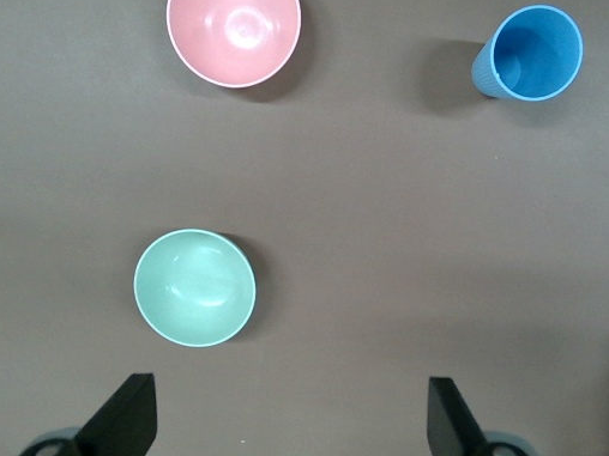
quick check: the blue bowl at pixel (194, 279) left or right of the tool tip Left.
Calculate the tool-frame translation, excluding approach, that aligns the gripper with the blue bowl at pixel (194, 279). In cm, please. Left by 14.4 centimetres, down by 5.9 centimetres.
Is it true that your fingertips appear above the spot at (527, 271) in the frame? No.
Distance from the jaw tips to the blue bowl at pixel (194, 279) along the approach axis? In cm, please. 38.9 centimetres.
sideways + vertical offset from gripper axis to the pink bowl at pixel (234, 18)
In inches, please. Left by 3.4 inches, up by 9.3 inches.
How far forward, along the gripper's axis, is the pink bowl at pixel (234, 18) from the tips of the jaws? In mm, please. 370 millimetres.
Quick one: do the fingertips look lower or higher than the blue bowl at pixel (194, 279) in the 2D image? Lower.
